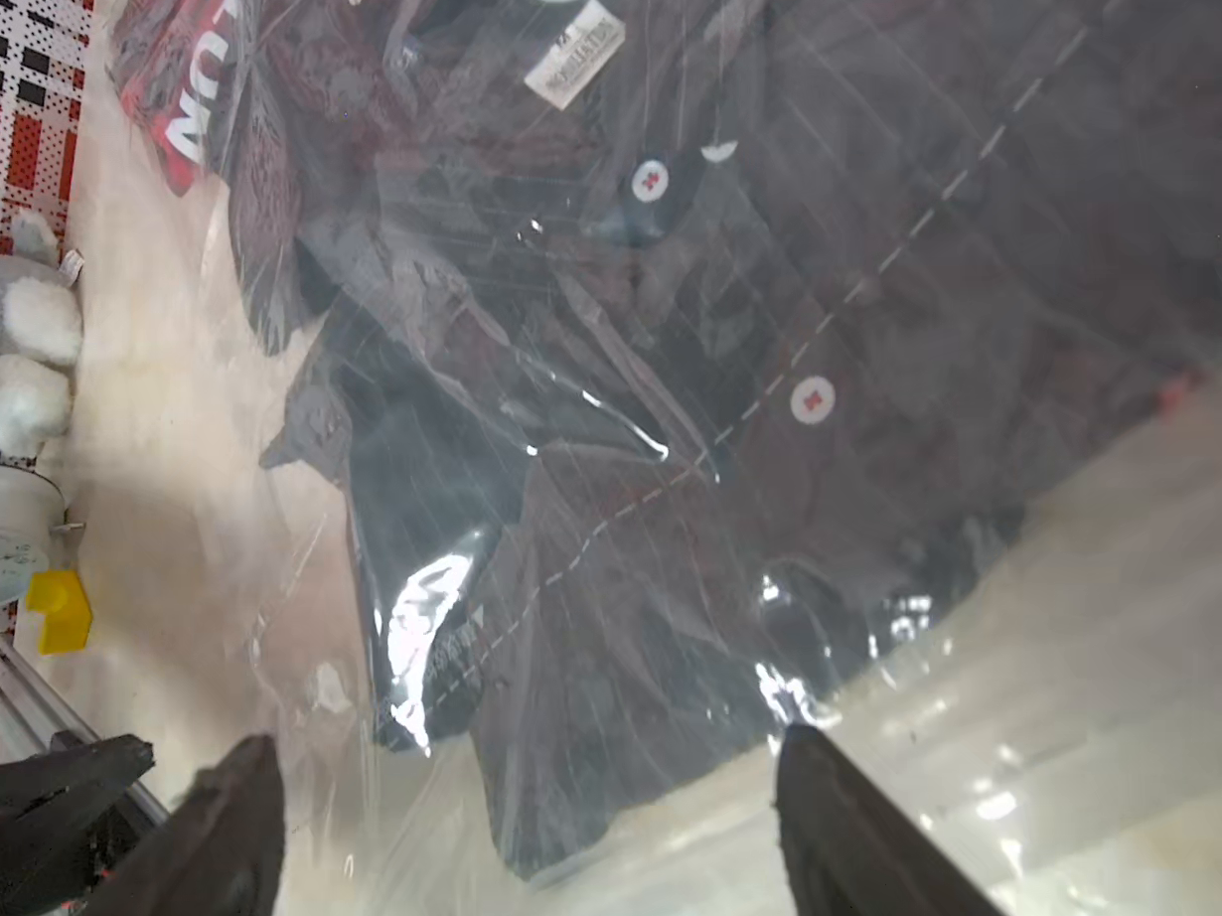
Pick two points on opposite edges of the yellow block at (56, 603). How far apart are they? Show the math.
Real size ≈ 6.2 cm
Edges: (47, 571), (70, 652)
Size in the image = √((70 - 47)² + (652 - 571)²) = 84 px
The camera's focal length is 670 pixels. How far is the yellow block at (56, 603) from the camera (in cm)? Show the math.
Distance = focal length × real size / size in the image = 670 × 6.2 / 84 = 49.5 cm
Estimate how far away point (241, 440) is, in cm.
38.7
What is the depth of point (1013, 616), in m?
0.155
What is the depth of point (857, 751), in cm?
17.2
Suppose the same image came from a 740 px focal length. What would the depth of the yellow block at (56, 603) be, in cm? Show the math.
Distance = focal length × real size / size in the image = 740 × 6.2 / 84 = 54.6 cm
